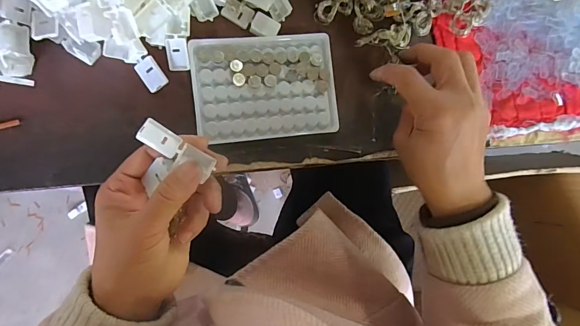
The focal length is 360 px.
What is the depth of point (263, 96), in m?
0.33
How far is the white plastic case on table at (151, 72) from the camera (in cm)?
32.3
